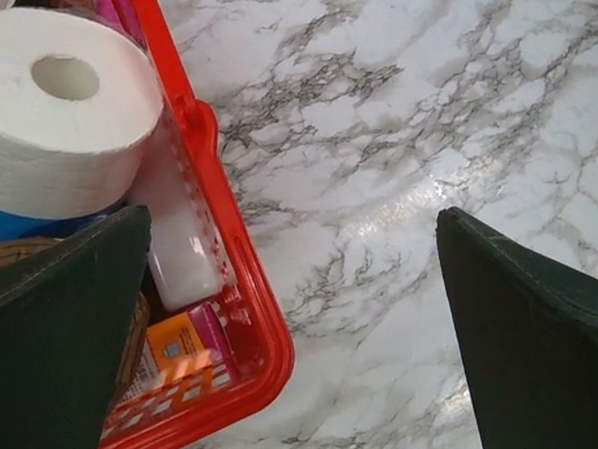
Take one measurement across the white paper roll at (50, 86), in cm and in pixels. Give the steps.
Physical span ≈ 12.1 cm
Endpoints: (50, 11), (50, 219)
Apparent span = 219 − 11 = 208 px
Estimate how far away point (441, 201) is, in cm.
52.1
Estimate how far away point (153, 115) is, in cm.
29.1
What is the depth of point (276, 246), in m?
0.49
